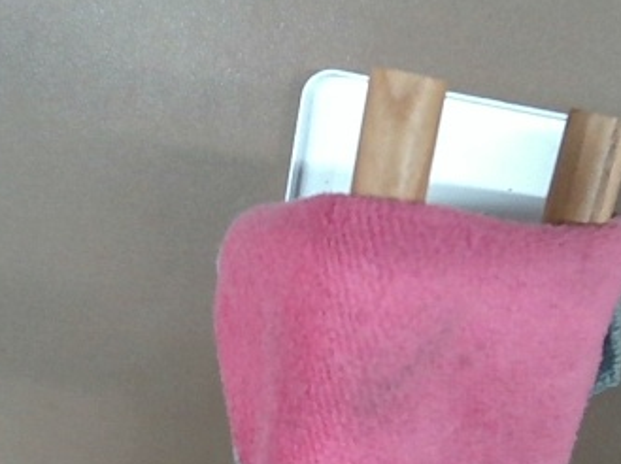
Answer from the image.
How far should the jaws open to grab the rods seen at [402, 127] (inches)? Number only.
0.5
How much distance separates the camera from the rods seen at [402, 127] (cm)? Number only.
13.3
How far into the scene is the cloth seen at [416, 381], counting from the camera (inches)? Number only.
5.8
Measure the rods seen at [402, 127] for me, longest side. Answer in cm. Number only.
2.3
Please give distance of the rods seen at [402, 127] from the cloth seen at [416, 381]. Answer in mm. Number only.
49
